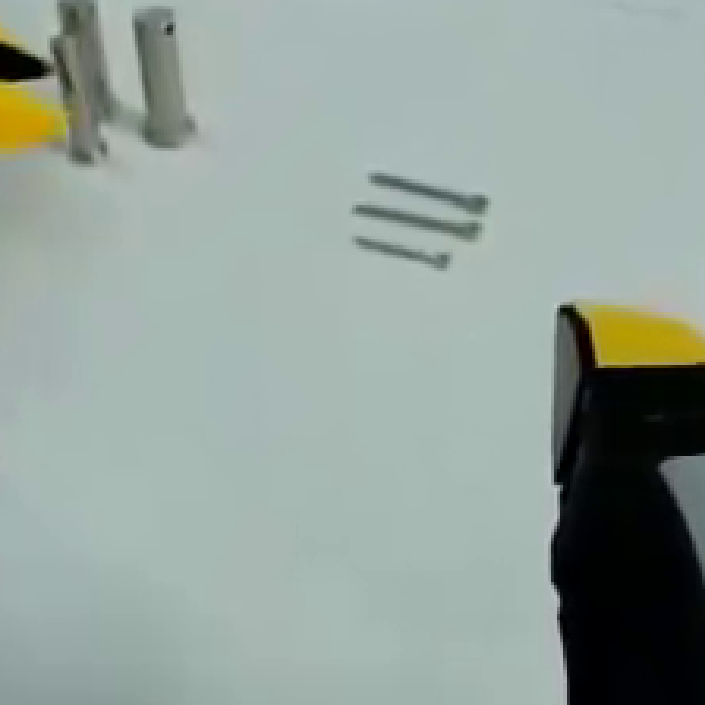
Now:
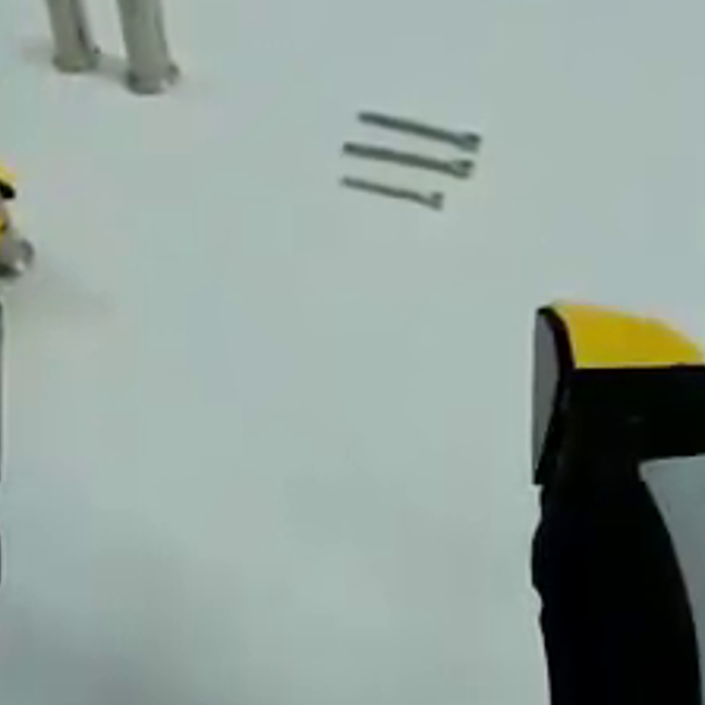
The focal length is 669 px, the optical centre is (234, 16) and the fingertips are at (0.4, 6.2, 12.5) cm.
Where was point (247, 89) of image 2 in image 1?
[260, 141]
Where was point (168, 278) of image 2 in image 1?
[180, 329]
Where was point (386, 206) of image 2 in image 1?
[395, 267]
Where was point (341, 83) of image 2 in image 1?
[349, 136]
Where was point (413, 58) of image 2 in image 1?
[424, 118]
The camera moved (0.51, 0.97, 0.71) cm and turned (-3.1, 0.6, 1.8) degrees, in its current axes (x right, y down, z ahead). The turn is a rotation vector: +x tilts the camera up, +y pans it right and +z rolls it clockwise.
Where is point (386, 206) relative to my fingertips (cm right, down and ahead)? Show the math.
In image 1: (395, 267)
Lens distortion: too large to triangulate
Depth ~ 23.0 cm
Right of the camera ~ 5.5 cm
Down from the camera ~ 6.9 cm
From the fingertips = (right, down, depth) - fingertips = (5.5, 6.9, 23.0) - (0.4, 6.2, 12.5) = (5.1, 0.7, 10.5) cm
Would closing now pinch that exact spot? no
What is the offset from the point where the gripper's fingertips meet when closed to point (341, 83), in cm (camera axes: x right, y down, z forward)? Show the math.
In image 1: (349, 136)
Lens distortion: too large to triangulate
Depth ~ 30.2 cm
Right of the camera = (x - centre x) * depth / focal length = (341 - 234) * 30.2 / 669 = 4.8 cm
Down from the camera = (y - centre y) * depth / focal length = (83 - 16) * 30.2 / 669 = 3.0 cm
From the fingertips = (right, down, depth) - fingertips = (4.8, 3.0, 30.2) - (0.4, 6.2, 12.5) = (4.4, -3.2, 17.7) cm
Would closing now pinch that exact spot? no
